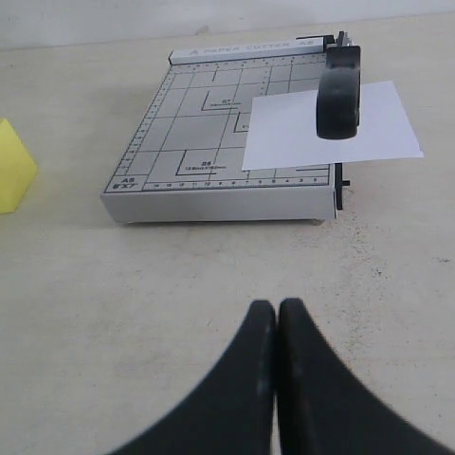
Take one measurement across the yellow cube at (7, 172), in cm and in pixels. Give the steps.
True size ≈ 8.1 cm
Edge pixels: (7, 121), (7, 212)
Apparent size = 212 - 121 = 91 px
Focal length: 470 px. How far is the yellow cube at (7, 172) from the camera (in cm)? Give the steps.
Distance = focal length × true size / apparent size = 470 × 8.1 / 91 = 41.8 cm
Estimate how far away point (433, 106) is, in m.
0.445
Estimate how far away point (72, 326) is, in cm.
31.7
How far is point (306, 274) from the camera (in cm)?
32.2
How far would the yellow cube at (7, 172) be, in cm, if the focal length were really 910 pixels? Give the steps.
Distance = focal length × true size / apparent size = 910 × 8.1 / 91 = 81.0 cm
